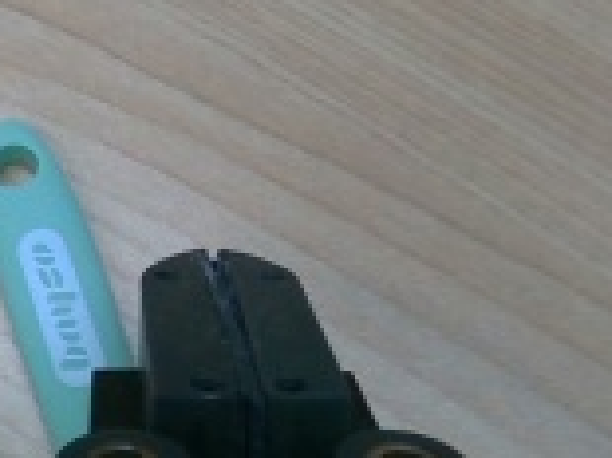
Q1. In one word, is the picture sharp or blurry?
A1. Blurry

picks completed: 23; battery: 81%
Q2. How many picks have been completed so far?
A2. 23 picks

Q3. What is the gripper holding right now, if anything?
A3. The gripper isn't holding anything; its jaws are closed and empty.

Q4. How far off is the surface at <369, 420> from the teal handle near <49, 282> in centimeters?
A4. 5.7 centimetres

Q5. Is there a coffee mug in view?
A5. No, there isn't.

